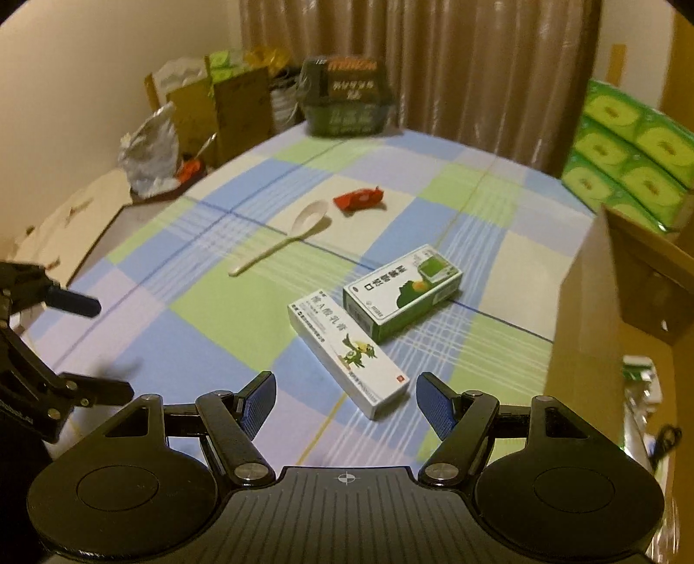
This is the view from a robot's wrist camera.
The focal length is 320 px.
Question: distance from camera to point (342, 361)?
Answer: 25.5 cm

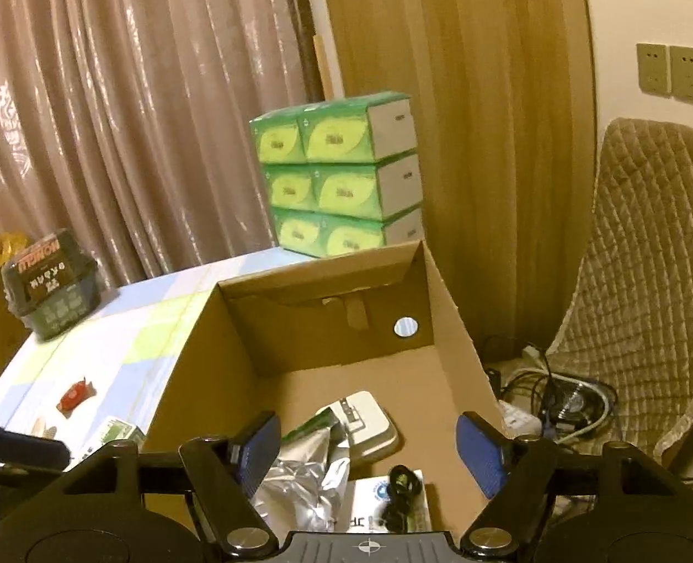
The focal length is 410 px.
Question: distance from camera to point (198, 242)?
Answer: 160.5 cm

